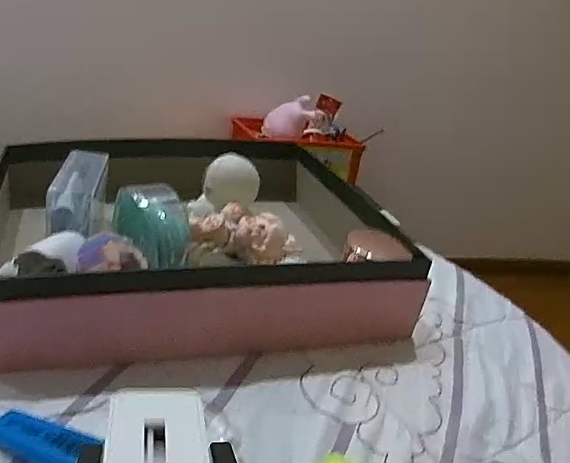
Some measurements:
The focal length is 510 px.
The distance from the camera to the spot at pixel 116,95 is 128.0 centimeters.
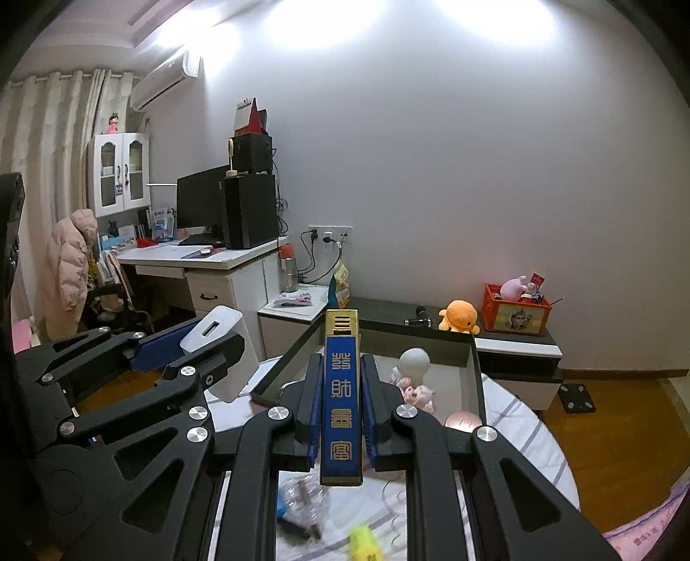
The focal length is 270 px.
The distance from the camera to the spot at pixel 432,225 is 121.9 centimeters.
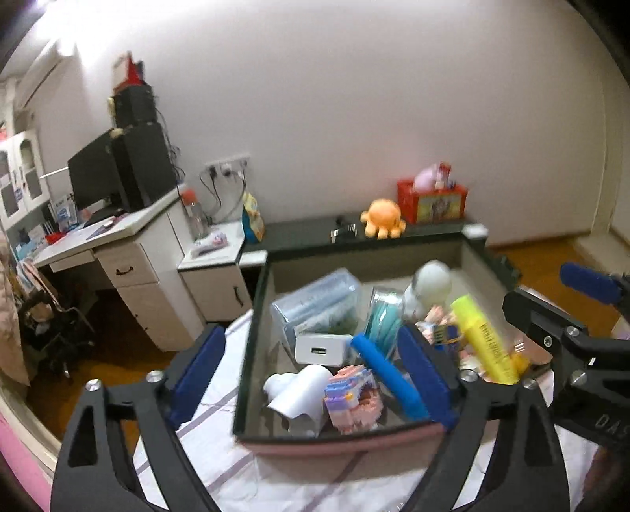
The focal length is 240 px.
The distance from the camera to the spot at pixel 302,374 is 16.7 centimeters.
